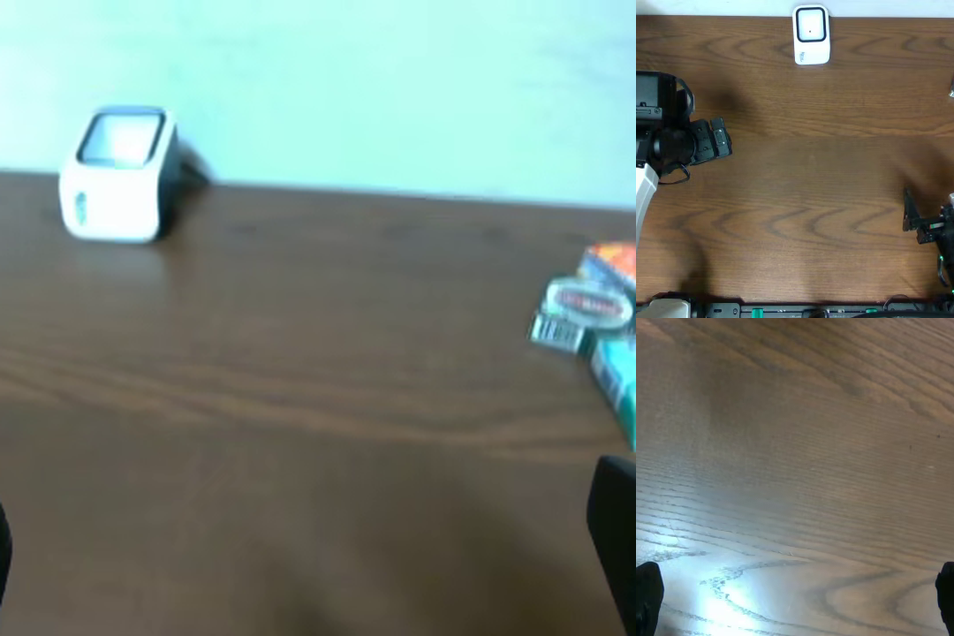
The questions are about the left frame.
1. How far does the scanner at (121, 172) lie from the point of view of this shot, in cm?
Approximately 48.0 cm.
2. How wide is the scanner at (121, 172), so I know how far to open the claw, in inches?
Approximately 3.5 in.
